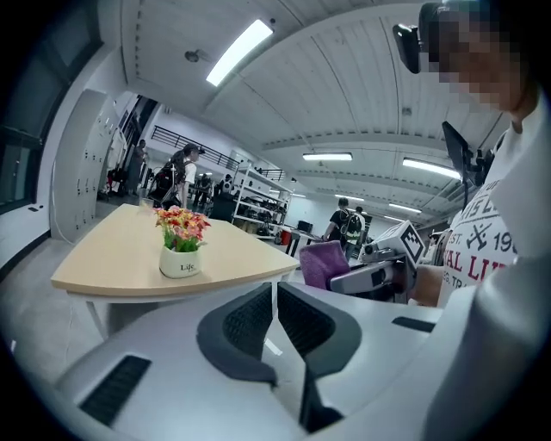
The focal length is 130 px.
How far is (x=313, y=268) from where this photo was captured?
18.4 cm

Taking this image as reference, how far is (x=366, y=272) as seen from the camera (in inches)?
5.65

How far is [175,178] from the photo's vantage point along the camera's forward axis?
3.993 ft

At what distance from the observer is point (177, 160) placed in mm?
1256

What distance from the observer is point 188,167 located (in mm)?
1332

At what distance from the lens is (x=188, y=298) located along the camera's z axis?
32.6cm

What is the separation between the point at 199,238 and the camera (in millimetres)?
338

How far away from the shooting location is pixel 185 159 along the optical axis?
134.9cm

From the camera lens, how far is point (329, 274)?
0.176 meters

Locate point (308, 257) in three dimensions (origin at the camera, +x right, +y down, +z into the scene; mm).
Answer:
(50, 57, 189)
